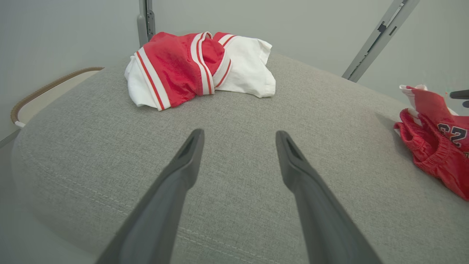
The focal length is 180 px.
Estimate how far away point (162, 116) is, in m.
0.234
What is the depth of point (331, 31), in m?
0.726
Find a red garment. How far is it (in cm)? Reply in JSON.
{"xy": [183, 61], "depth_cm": 23.7}
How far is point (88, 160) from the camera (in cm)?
18.8
